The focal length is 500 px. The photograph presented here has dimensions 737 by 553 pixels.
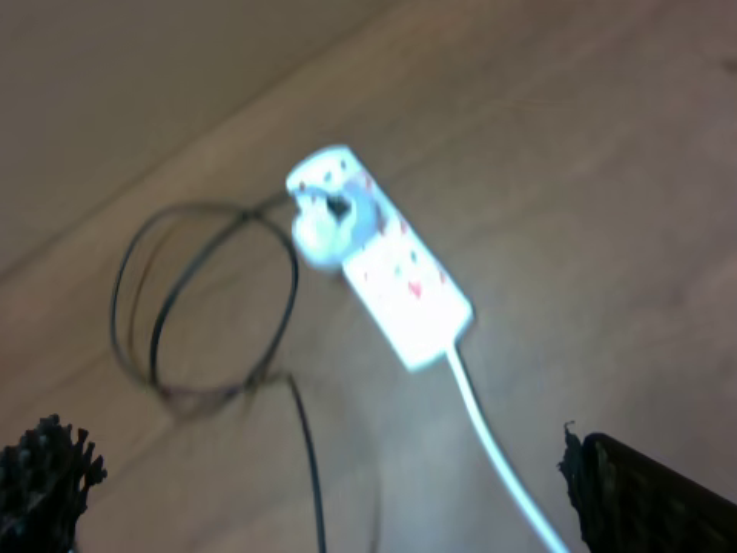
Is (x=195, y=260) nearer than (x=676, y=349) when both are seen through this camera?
No

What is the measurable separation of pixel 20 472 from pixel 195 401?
397mm

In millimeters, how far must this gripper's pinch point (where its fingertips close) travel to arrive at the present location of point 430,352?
288

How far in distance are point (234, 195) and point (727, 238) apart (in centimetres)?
41.2

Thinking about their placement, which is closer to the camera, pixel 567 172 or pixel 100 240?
pixel 567 172

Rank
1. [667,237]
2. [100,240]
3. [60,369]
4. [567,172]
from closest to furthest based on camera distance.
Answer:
[667,237] < [567,172] < [60,369] < [100,240]

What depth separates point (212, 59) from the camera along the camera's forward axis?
0.452 meters

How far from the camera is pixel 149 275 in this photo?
496 mm

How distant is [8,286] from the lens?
550 mm

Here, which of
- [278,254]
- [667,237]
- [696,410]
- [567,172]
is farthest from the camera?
[278,254]

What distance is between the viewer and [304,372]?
0.423 m

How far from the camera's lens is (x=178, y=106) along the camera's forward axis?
47.8 centimetres

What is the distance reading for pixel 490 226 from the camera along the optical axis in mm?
414

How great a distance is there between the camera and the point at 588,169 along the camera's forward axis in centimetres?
40.5

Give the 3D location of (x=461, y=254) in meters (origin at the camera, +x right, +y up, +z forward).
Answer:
(0.075, 0.018, 0.415)

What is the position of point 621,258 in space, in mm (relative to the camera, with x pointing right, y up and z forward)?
(186, 13, 380)

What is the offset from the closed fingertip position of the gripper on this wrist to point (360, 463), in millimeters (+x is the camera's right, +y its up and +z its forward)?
(-1, -112, 297)

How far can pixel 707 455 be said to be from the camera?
13.17 inches

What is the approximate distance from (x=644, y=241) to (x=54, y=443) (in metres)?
0.397

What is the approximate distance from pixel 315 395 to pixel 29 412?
320 millimetres

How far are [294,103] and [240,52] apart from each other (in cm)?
7.1

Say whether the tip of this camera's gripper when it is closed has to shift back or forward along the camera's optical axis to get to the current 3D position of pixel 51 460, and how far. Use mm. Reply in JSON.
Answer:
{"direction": "back", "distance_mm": 17}

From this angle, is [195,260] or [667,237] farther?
[195,260]

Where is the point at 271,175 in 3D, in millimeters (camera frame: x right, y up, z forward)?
(-97, 99, 487)

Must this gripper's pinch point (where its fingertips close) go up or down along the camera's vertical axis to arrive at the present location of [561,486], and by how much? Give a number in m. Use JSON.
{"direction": "down", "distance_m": 0.110}

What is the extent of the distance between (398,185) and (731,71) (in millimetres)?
267

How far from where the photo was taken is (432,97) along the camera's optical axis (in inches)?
18.18
